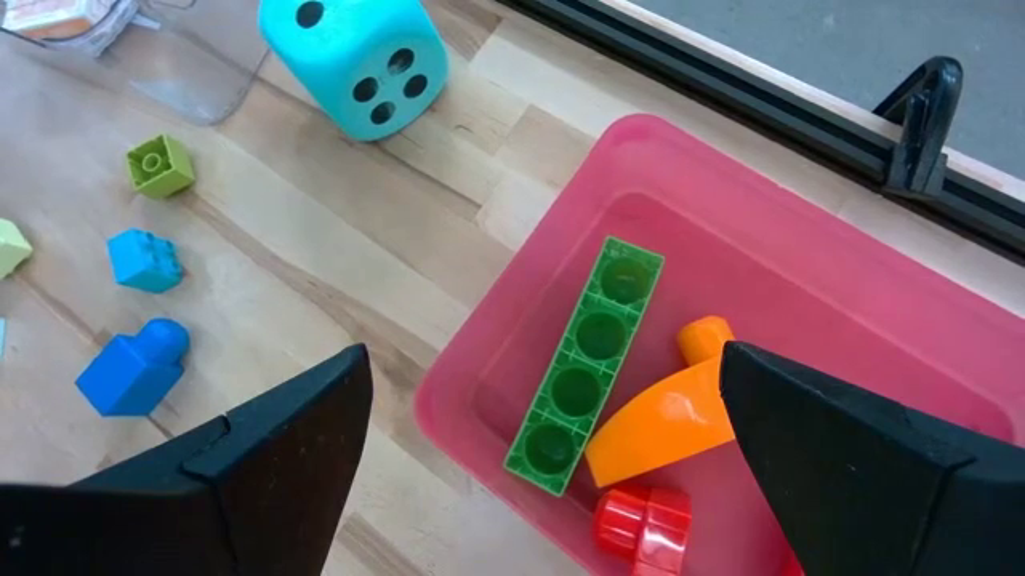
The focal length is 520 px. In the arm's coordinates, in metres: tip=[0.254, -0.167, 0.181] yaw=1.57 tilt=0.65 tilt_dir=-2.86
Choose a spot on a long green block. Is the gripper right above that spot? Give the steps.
Long green block: at (585, 360)
Going straight down, the gripper lands at: (595, 402)
Offset right in the image: about -0.004 m
Offset up in the image: about 0.020 m
Image right, in the arm's axes = (cos(yaw), sin(yaw)) = (cos(1.57), sin(1.57)) = (0.001, 1.000)
Image up, in the arm's axes = (-sin(yaw), cos(yaw)) = (-1.000, 0.001)
Move = offset right * image right + offset up * image up = -0.004 * (0.001, 1.000) + 0.020 * (-1.000, 0.001) = (-0.020, -0.004) m
New position = tip + move = (0.254, -0.167) + (-0.020, -0.004) = (0.234, -0.171) m
Length of the move = sqrt((-0.020)^2 + (-0.004)^2) = 0.02040 m
Lined up (within 0.02 m)? 0.02040 >= 0.02, so no
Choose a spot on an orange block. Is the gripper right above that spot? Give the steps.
Orange block: at (665, 424)
Going straight down, the gripper lands at: (595, 402)
Offset right in the image: about 0.033 m
Offset up in the image: about -0.011 m
Image right, in the arm's axes = (cos(yaw), sin(yaw)) = (cos(1.57), sin(1.57)) = (0.001, 1.000)
Image up, in the arm's axes = (-sin(yaw), cos(yaw)) = (-1.000, 0.001)
Move = offset right * image right + offset up * image up = 0.033 * (0.001, 1.000) + (-0.011) * (-1.000, 0.001) = (0.011, 0.033) m
New position = tip + move = (0.254, -0.167) + (0.011, 0.033) = (0.265, -0.134) m
Length of the move = sqrt(0.011^2 + 0.033^2) = 0.035 m
Lined up (within 0.02 m)? 0.035 >= 0.02, so no
